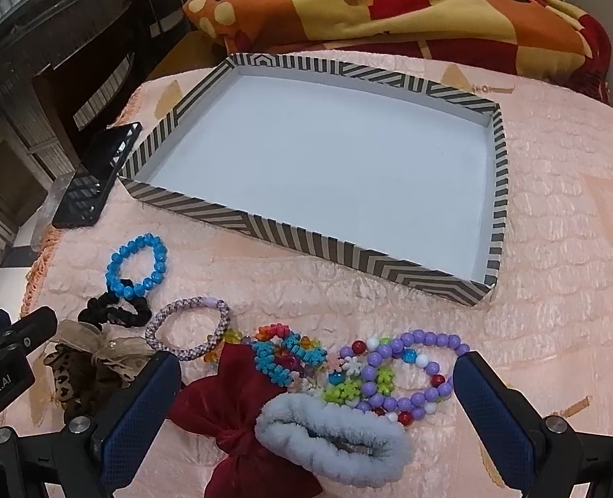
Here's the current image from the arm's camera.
Could you work out the distance between the striped tray at (309, 247) and the grey fluffy scrunchie at (333, 439)? Use a full sentence.
The direct distance between the striped tray at (309, 247) and the grey fluffy scrunchie at (333, 439) works out to 12.8 cm.
Could you work out the distance between the red bow at (246, 436) and the folded orange blanket at (404, 16)? Use a full sentence.
The direct distance between the red bow at (246, 436) and the folded orange blanket at (404, 16) works out to 47.1 cm.
Could you work out the distance between point (522, 82) and point (381, 209)? Use a full sentence.
The direct distance between point (522, 82) and point (381, 209) works out to 31.7 cm.
Could you work out the distance between point (156, 121) and point (500, 239)? Use a full sentence.
The direct distance between point (156, 121) and point (500, 239) works out to 40.3 cm.
Could you work out the distance between point (564, 365) and point (502, 80)? Use a full sentence.
The direct distance between point (564, 365) and point (502, 80) works out to 36.0 cm.
How far back from the lens is the folded orange blanket at (404, 16)? Use a full sentence.
The folded orange blanket at (404, 16) sits 32.8 cm from the camera.
Let me know the depth of the red bow at (246, 436). Use a full sentence.
Relative to the camera, the red bow at (246, 436) sits at a depth of 16.1 cm.
What's the z-distance of the grey fluffy scrunchie at (333, 439) from the camera? Use a full sentence.
The grey fluffy scrunchie at (333, 439) is at a depth of 14.8 cm.
